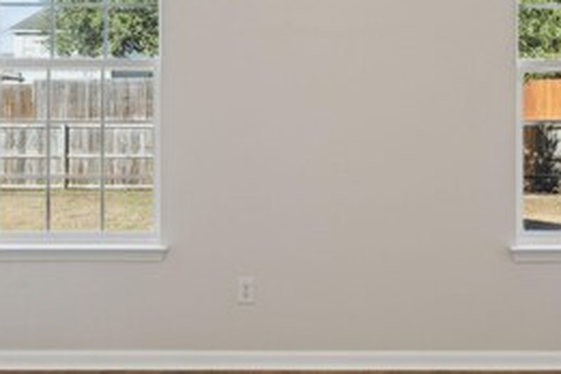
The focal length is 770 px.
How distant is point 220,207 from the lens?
12.2 feet

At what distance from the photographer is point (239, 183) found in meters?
3.71

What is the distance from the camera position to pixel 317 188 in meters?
3.68

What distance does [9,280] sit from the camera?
12.7ft

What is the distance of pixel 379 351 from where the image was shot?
3.70 meters

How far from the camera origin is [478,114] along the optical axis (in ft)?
11.7

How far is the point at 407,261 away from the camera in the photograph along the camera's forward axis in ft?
12.0

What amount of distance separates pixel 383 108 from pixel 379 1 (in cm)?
51

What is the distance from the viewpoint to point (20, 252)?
3839 millimetres

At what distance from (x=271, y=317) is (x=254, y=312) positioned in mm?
83

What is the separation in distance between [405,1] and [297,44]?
0.55 meters

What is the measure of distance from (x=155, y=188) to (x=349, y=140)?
0.95 m

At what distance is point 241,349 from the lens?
3767mm

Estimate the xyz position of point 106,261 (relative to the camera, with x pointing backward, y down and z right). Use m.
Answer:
(-3.82, 0.34, -0.81)

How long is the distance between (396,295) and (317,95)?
102cm

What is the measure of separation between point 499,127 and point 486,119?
74mm

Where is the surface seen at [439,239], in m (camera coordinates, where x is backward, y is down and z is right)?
(-3.64, 0.25, 0.76)

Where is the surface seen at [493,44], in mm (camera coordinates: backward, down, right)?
(-3537, -675, 1007)
